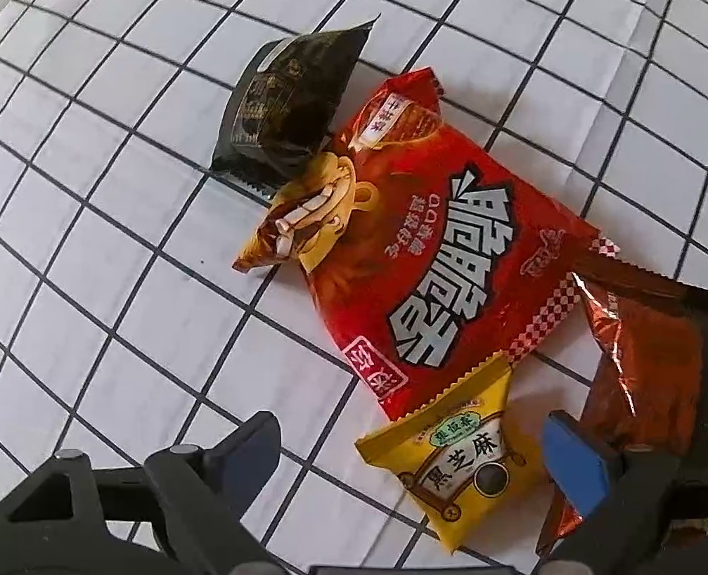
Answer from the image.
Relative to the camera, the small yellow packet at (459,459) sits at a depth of 15.8 cm.
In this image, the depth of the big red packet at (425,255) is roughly 16.4 cm.
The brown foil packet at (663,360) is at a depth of 14.0 cm.
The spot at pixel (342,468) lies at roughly 18.2 cm from the camera.
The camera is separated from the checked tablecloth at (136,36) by 23.0 cm.
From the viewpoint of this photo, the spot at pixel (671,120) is 20.1 cm away.
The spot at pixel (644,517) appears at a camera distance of 6.6 cm.
